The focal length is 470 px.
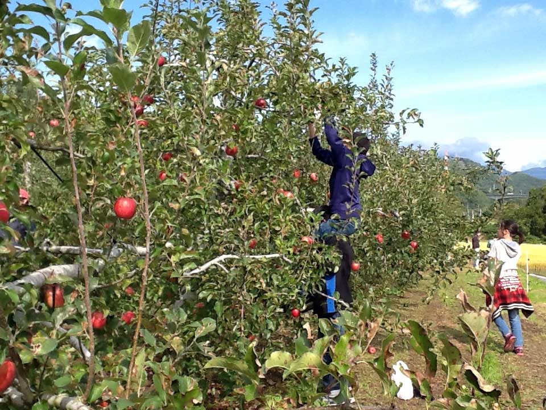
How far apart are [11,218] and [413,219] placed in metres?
3.75

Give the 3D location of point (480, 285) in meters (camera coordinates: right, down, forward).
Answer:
(0.33, 0.13, 0.76)

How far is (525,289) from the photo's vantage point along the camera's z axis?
11.6m

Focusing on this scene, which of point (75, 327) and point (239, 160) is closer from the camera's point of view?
point (75, 327)

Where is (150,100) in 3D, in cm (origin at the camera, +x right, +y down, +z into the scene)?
(-81, -69, 311)

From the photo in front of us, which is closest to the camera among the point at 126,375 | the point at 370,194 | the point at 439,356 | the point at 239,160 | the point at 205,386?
the point at 126,375

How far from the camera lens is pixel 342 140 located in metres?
3.31

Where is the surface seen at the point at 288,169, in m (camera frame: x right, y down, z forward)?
(0.13, -0.29, 3.93)

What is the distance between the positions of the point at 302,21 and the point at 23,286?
259cm

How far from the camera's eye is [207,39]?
188cm

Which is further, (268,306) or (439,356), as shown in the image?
(439,356)

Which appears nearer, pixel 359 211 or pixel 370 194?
pixel 359 211

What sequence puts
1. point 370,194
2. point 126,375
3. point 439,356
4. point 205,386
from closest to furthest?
point 126,375 → point 205,386 → point 370,194 → point 439,356

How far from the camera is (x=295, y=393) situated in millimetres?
935

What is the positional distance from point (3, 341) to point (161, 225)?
2.14 feet

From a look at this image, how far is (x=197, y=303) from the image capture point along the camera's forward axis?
275 centimetres

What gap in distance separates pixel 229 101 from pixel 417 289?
27.1 ft

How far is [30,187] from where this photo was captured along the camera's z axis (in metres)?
3.52

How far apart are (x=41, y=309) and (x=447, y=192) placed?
4938 millimetres

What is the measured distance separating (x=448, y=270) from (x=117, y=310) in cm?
351

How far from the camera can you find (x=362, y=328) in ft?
2.90

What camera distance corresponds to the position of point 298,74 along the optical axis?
10.5 feet

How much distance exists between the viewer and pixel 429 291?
4785mm
